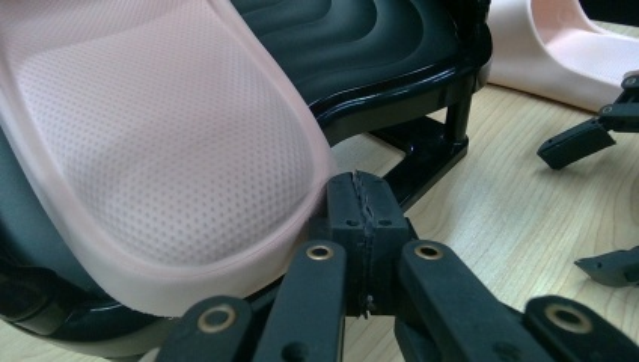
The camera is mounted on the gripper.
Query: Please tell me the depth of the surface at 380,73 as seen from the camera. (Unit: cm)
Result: 18.0 cm.
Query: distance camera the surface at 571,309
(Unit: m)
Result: 0.056 m.
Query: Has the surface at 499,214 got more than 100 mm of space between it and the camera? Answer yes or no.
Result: Yes.
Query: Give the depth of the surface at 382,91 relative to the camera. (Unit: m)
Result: 0.166 m.
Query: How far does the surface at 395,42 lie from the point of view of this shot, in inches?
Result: 7.6 in.
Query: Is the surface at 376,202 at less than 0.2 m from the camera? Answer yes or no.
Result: Yes.
